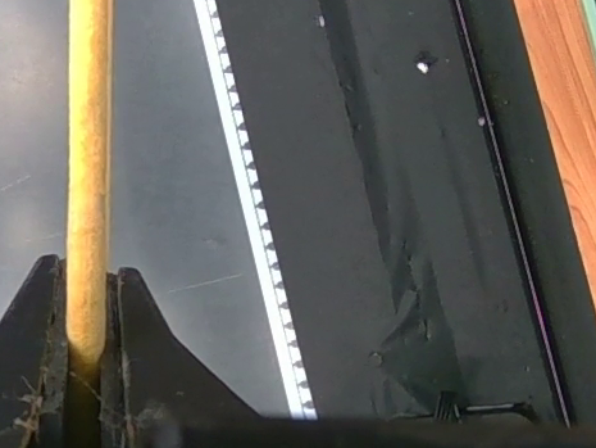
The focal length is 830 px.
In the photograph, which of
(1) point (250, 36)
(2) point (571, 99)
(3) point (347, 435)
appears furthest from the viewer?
(1) point (250, 36)

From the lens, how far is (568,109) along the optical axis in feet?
1.361

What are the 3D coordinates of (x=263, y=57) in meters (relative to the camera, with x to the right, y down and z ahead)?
(-0.020, -0.090, 0.452)

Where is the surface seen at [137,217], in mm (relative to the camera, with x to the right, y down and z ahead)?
(-96, -4, 487)

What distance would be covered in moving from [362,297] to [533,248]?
0.277 feet

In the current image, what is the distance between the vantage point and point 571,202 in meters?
0.420

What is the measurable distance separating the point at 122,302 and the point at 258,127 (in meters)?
0.353

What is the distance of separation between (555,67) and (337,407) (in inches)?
7.88

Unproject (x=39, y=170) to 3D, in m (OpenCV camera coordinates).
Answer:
(-0.164, -0.034, 0.507)

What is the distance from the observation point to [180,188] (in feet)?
1.565

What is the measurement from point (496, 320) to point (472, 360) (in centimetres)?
2.3

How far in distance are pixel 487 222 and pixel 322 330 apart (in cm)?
10.0

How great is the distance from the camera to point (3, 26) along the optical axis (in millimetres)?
505

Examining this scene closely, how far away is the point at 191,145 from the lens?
1.547 feet

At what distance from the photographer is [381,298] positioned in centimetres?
44.8

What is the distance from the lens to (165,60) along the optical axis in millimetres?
470

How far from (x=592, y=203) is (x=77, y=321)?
35.3 centimetres

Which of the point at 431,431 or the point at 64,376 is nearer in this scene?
the point at 431,431

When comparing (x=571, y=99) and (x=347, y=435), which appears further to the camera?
(x=571, y=99)

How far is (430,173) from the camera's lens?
17.13 inches

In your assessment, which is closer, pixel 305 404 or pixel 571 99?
pixel 571 99

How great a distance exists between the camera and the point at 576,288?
42.5 centimetres

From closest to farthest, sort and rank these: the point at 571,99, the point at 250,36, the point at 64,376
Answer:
the point at 64,376 < the point at 571,99 < the point at 250,36
